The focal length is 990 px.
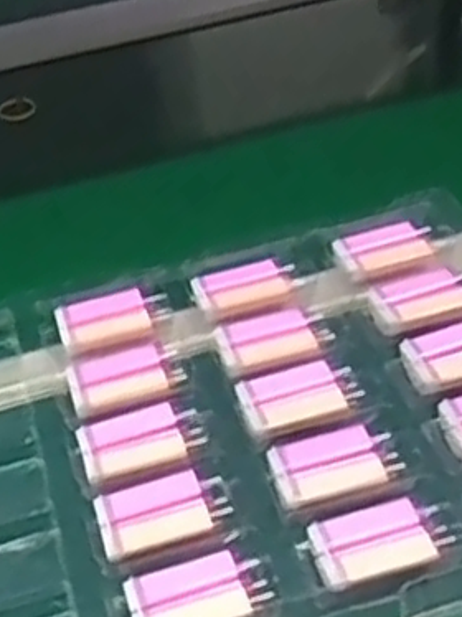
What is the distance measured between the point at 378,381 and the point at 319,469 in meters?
0.088

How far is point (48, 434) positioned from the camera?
566mm

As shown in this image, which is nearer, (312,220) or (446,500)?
(446,500)

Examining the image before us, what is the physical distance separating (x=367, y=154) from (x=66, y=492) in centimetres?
80.9

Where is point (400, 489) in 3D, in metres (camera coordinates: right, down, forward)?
(0.091, 0.098, 0.531)

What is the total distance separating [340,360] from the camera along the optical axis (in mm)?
606

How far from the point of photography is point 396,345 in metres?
0.616

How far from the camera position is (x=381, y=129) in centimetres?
122.2

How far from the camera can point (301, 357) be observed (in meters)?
0.603

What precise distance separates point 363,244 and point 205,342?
0.464 ft

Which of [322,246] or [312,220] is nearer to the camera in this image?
[322,246]

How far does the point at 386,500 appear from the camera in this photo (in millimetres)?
524

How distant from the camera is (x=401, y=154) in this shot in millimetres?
1291

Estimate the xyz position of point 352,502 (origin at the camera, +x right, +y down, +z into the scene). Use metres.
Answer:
(0.064, 0.103, 0.523)

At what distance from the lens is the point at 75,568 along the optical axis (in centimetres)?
50.3

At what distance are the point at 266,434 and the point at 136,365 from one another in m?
0.100

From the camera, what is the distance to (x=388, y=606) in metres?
0.483

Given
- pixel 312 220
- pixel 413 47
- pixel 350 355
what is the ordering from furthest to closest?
pixel 413 47 → pixel 312 220 → pixel 350 355

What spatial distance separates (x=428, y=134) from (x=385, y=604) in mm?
915

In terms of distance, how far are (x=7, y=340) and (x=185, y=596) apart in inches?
9.17

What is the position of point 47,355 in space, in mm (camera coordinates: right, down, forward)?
(-116, 30, 618)

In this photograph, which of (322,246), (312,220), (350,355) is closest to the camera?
(350,355)

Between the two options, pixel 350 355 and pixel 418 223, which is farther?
pixel 418 223
